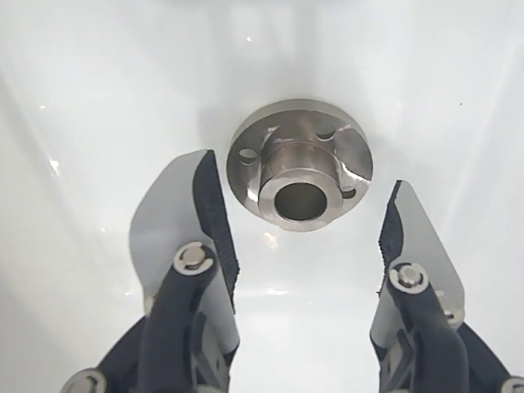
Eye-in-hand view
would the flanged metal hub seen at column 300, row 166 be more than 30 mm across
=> yes
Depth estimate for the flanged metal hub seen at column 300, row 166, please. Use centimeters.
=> It's roughly 12.3 cm from the lens.
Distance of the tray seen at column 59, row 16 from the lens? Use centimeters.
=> That's 10.6 cm.
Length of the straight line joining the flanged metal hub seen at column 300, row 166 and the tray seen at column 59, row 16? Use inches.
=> It comes to 3.5 in.
